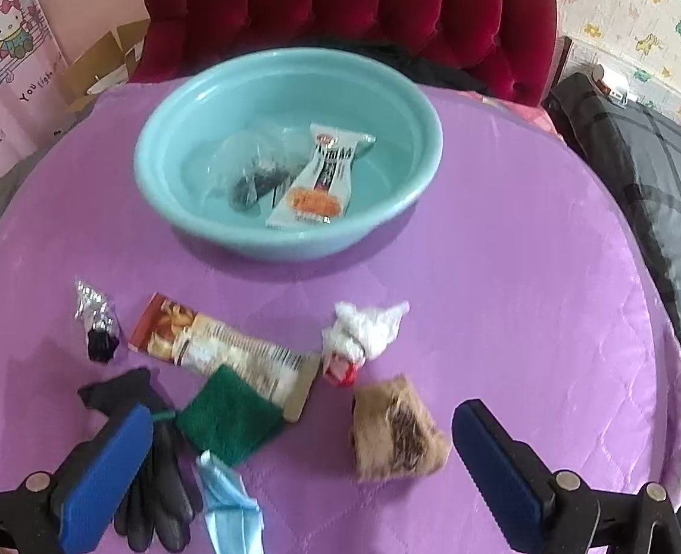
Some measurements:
- How much deeper does the white-orange snack packet at (x=321, y=176) sit in the image than the white wad at (x=361, y=332)?
Options: 6 cm | 9 cm
- 9 cm
- I need to know which of the black glove at (x=155, y=478) and the point at (x=455, y=214) is farther from the camera.
Options: the point at (x=455, y=214) | the black glove at (x=155, y=478)
- the point at (x=455, y=214)
- Tell me the distance between the camera and the foil wrapper at (x=93, y=313).
Options: 49 cm | 26 cm
- 26 cm
- I need to know: is the point at (x=465, y=430) nearer the camera than the long snack wrapper at (x=222, y=347) is?
Options: Yes | No
- Yes
- I need the actual distance from the white wad at (x=361, y=332) to the blue mask at (x=235, y=522), not the on-screen one.
Options: 16 cm | 34 cm
- 16 cm
- Which has the lower depth value, the point at (x=167, y=497) or the teal basin at (x=168, y=193)?
Options: the teal basin at (x=168, y=193) | the point at (x=167, y=497)
- the point at (x=167, y=497)
- For my depth test, please say which of the point at (x=483, y=453) and the blue mask at (x=235, y=522) is the farther object.
Options: the point at (x=483, y=453) | the blue mask at (x=235, y=522)
- the blue mask at (x=235, y=522)
- Depth estimate for the point at (x=52, y=444), please.
Options: 45 cm | 23 cm
- 23 cm
